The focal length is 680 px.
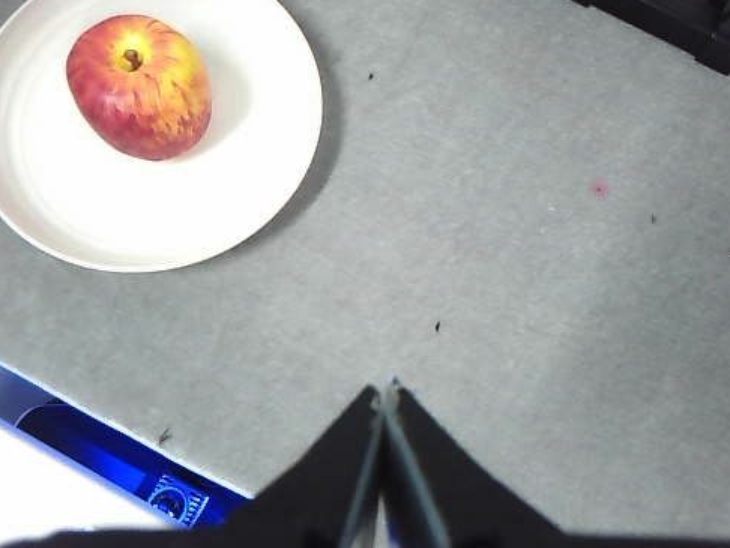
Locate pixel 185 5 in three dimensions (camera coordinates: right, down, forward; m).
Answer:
(-0.114, -0.172, 0.438)

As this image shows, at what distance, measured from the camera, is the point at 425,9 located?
44.0 cm

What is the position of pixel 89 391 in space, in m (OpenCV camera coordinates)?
(-0.151, 0.064, 0.381)

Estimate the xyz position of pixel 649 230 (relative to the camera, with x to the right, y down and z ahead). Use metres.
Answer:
(0.173, -0.027, 0.406)

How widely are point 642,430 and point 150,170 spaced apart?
32.3cm

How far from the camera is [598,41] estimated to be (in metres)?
0.44

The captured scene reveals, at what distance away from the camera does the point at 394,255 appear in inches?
15.80

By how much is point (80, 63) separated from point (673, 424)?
375 millimetres

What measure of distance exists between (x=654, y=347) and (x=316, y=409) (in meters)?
0.20

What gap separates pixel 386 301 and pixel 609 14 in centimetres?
24.3

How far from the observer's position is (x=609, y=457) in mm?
375

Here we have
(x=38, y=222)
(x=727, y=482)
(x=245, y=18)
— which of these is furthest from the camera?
(x=245, y=18)

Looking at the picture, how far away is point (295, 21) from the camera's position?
0.44 meters

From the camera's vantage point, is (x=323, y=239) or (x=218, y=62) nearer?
(x=323, y=239)

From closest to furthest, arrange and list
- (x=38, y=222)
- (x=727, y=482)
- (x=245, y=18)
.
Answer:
(x=727, y=482) < (x=38, y=222) < (x=245, y=18)

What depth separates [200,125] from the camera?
38.6 cm

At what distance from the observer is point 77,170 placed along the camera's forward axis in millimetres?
411

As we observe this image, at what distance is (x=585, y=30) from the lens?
438mm

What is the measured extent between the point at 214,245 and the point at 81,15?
0.18m

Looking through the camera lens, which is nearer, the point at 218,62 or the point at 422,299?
the point at 422,299

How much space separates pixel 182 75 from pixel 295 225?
0.338 feet

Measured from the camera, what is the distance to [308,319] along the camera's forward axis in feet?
1.29
